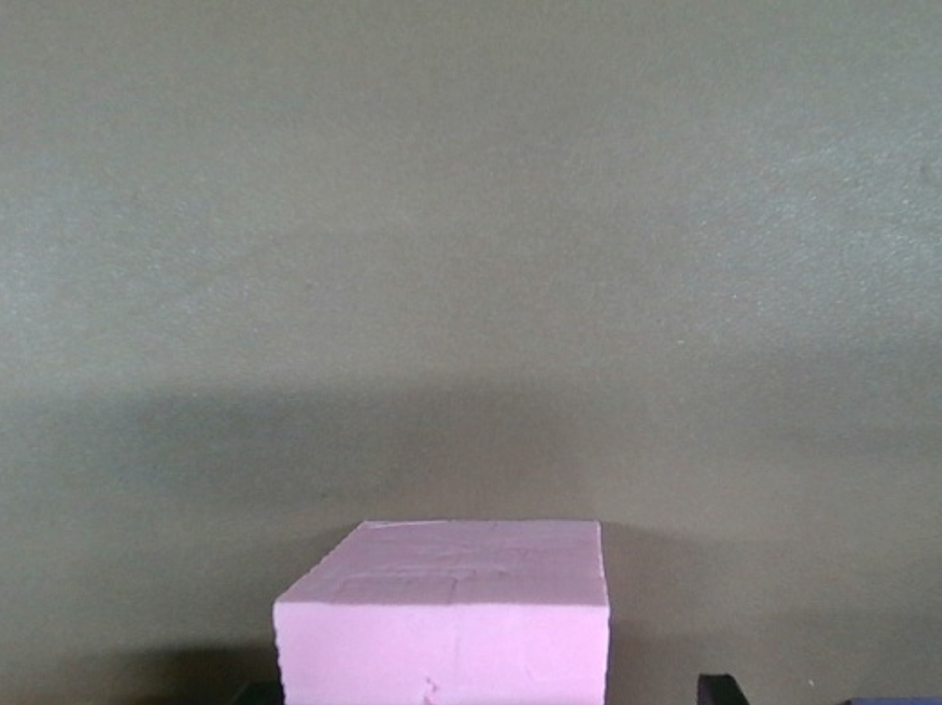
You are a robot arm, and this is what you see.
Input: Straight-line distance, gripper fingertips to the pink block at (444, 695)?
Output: Around 3.5 cm to the pink block at (444, 695).
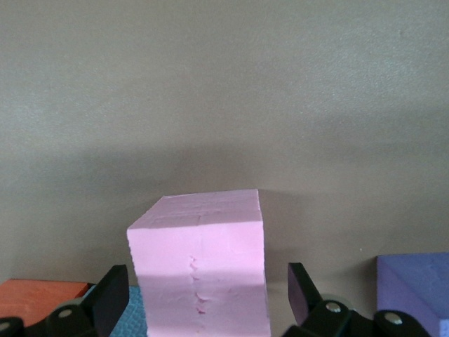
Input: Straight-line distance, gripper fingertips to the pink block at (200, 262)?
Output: Around 4.3 cm to the pink block at (200, 262).
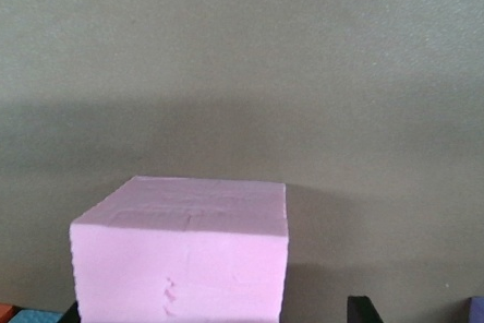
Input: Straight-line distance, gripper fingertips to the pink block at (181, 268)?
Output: Around 5.1 cm to the pink block at (181, 268).
